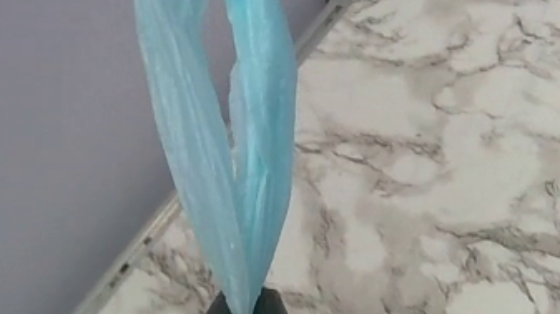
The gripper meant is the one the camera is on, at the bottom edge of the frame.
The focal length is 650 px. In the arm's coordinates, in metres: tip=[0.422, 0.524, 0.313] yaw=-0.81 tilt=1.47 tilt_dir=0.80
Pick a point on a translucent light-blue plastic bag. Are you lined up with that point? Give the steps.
Translucent light-blue plastic bag: at (235, 195)
Where the gripper would land if it went straight down: (252, 305)
Gap right in the image ≈ 0.010 m, after correcting for the viewing angle (in raw pixels, the point is left of the landing spot)
Gap up in the image ≈ 0.008 m
Image right, in the arm's axes = (cos(yaw), sin(yaw)) = (cos(-0.81), sin(-0.81)) = (0.689, -0.724)
Image up, in the arm's axes = (-sin(yaw), cos(yaw)) = (0.724, 0.689)
Move = gap right · image right + gap up · image up = 0.010 · (0.689, -0.724) + 0.008 · (0.724, 0.689) = (0.013, -0.002) m
Target = tip + move = (0.422, 0.524) + (0.013, -0.002) = (0.435, 0.522) m
Distance to move = √(0.013² + (-0.002)²) = 0.013 m
Lined up (within 0.02 m)? 0.013 < 0.02, so yes
